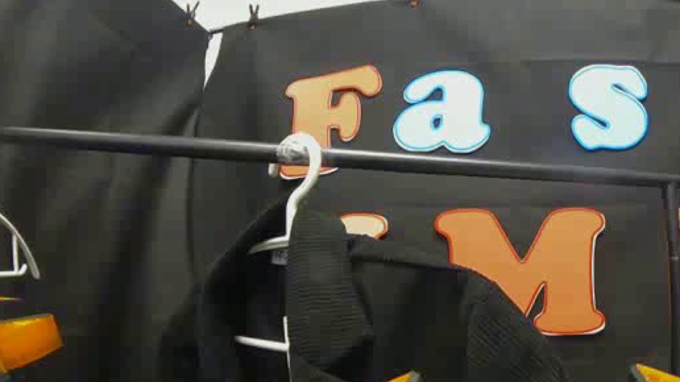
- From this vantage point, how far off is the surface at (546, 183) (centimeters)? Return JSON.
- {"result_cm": 85.5}
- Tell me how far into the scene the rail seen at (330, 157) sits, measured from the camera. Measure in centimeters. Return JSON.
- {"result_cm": 39.5}
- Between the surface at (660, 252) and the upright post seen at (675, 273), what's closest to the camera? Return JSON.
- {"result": "upright post seen at (675, 273)"}
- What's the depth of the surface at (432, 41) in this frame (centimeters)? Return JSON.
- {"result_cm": 115.2}
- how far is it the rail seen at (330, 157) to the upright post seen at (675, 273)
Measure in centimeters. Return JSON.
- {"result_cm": 42.4}
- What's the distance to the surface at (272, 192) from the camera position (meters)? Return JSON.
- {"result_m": 1.224}
